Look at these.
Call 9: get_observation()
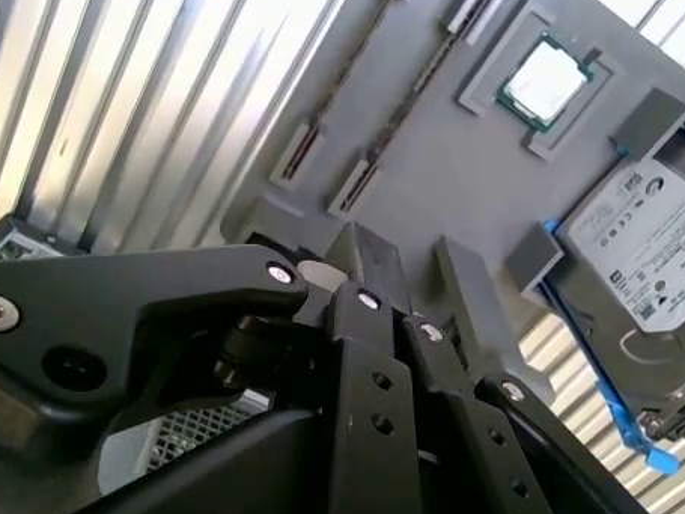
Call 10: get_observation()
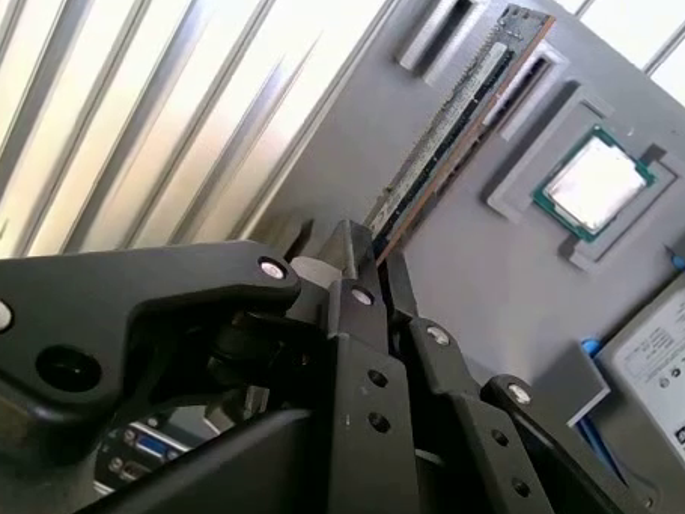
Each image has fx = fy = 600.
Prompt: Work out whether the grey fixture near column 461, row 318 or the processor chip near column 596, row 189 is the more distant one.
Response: grey fixture

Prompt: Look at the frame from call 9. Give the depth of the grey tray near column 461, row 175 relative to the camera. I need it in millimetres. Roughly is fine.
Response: 340

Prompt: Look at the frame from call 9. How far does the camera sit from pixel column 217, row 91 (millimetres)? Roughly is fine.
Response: 323

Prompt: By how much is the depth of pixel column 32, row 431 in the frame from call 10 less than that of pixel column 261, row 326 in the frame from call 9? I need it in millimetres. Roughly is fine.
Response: 45

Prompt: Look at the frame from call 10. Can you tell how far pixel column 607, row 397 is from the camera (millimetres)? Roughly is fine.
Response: 268

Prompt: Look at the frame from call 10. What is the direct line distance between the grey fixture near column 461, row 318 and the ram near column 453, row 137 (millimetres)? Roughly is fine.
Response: 158

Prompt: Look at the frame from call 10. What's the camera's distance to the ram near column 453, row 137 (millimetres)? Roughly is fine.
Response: 141

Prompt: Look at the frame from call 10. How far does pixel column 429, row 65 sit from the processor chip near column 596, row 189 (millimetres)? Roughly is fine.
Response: 85

